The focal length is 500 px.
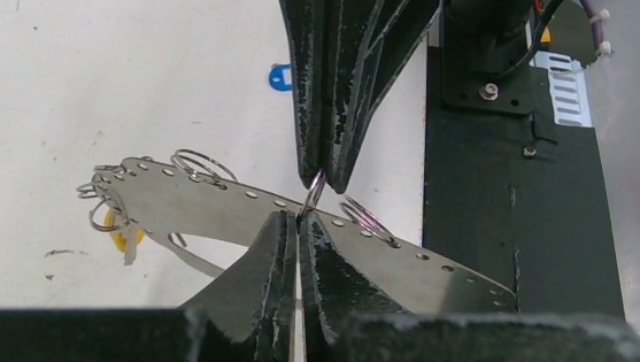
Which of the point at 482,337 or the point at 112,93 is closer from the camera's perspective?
the point at 482,337

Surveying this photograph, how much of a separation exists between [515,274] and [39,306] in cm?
30.0

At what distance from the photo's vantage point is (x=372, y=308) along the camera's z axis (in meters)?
0.080

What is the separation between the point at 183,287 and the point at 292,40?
222 mm

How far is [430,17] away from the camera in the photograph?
164 millimetres

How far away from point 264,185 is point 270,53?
116mm

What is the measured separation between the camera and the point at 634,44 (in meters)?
0.424

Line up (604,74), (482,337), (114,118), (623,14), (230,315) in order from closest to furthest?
1. (482,337)
2. (230,315)
3. (114,118)
4. (604,74)
5. (623,14)

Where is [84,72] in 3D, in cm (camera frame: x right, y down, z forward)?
(-18.3, -8.4, 37.8)

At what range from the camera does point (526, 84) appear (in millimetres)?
390

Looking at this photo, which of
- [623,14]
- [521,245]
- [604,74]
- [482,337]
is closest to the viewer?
[482,337]

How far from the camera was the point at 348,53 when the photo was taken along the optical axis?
0.127 meters

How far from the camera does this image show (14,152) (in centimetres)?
34.5

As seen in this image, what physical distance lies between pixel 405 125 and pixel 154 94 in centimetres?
19.0

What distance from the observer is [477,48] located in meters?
0.398

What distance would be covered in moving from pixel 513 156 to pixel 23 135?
1.166ft

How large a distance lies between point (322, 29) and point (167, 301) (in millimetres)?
233

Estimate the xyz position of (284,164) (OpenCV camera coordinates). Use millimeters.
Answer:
(-25, -12, 353)

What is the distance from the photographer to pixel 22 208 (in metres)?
0.327

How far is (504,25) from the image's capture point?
389 millimetres

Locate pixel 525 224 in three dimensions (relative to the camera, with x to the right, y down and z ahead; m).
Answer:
(0.139, 0.029, 0.344)

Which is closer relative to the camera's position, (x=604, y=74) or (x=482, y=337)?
(x=482, y=337)
